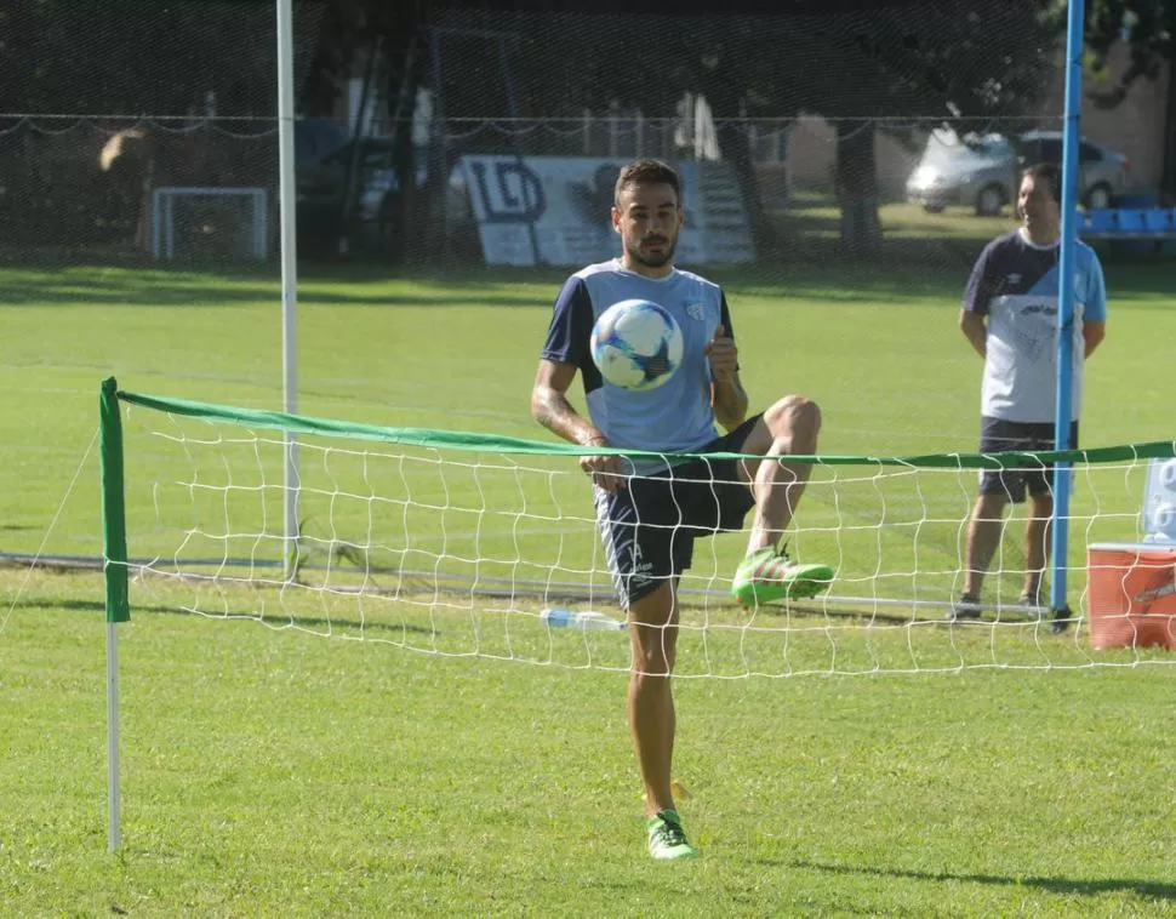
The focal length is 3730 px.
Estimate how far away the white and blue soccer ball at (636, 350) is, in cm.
1166.4
